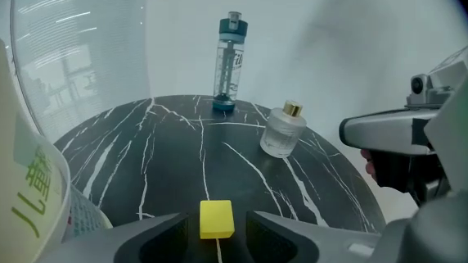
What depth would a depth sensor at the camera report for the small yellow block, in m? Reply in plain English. The depth of the small yellow block is 0.091 m.
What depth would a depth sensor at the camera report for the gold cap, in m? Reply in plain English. The depth of the gold cap is 0.193 m.
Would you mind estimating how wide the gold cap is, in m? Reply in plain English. The gold cap is approximately 0.063 m in width.
